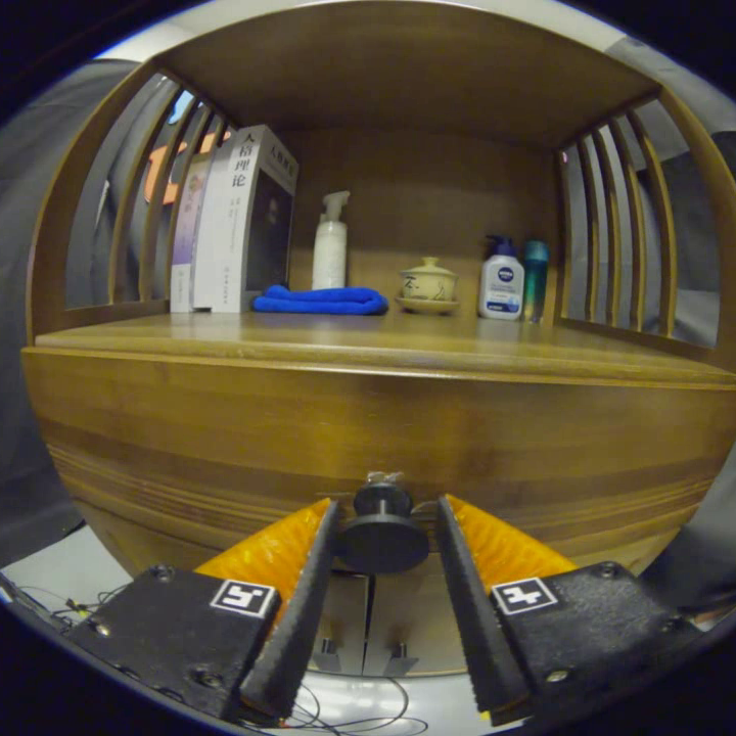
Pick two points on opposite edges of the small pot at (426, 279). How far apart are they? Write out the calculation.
Actual size ≈ 7.3 cm
Opposite edges: (401, 276), (457, 280)
Size in the image = √((457 − 401)² + (280 − 276)²) = 56 px
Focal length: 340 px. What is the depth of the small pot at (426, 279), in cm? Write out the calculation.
Distance = focal length × actual size / size in the image = 340 × 7.3 / 56 = 44.3 cm
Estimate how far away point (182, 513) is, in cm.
16.1
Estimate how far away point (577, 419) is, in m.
0.143
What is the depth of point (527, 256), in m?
0.449
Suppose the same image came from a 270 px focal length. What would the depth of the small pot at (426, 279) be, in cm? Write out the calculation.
Distance = focal length × actual size / size in the image = 270 × 7.3 / 56 = 35.2 cm
